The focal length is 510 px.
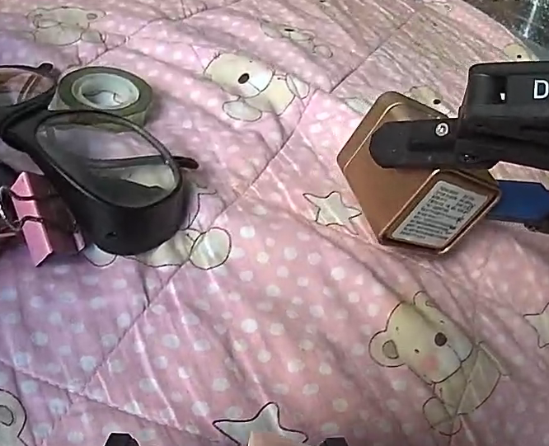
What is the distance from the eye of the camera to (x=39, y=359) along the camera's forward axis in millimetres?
143

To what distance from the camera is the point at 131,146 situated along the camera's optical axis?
0.221 metres

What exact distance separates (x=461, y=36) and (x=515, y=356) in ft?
1.685

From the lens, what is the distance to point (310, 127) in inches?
11.20

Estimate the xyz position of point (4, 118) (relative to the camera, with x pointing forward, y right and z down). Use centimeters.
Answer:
(17.8, -10.5, -4.6)

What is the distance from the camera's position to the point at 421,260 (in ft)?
0.789

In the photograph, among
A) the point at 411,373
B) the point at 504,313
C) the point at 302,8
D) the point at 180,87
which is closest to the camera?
the point at 411,373

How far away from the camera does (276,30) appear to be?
1.229 feet

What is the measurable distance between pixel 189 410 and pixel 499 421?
129 mm

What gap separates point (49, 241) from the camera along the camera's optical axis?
161mm

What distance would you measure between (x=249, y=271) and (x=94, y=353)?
2.76 inches

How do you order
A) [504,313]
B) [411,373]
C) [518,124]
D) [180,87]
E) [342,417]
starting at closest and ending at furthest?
[518,124] → [342,417] → [411,373] → [504,313] → [180,87]

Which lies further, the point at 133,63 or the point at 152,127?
the point at 133,63

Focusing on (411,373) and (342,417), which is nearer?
(342,417)

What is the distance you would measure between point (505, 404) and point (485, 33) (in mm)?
627

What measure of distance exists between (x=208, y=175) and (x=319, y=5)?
0.322 metres

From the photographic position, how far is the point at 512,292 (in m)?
0.244

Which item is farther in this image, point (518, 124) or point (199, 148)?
point (199, 148)

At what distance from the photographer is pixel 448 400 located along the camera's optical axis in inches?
7.32

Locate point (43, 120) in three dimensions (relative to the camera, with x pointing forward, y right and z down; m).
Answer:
(0.189, -0.092, -0.045)

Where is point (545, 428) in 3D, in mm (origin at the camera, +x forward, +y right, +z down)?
(189, 123, 84)

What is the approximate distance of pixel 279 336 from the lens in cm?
18.0

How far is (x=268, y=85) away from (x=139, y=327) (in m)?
0.182
